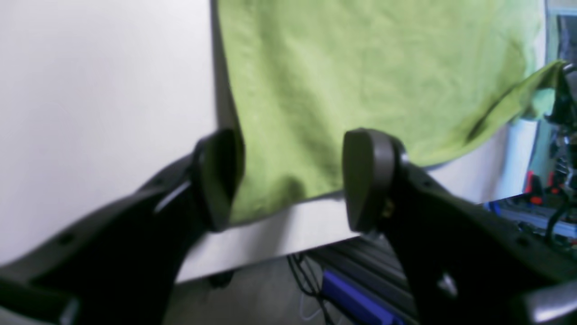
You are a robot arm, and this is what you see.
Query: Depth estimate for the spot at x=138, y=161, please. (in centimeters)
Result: 8.7 cm or so.
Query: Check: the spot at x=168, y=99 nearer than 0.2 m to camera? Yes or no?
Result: Yes.
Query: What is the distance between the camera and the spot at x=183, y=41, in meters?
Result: Around 0.087 m.
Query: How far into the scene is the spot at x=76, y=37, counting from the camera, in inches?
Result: Roughly 2.8 in from the viewpoint.
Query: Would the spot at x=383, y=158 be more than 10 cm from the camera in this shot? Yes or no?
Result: No.
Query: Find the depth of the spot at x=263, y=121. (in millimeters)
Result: Roughly 118 mm.
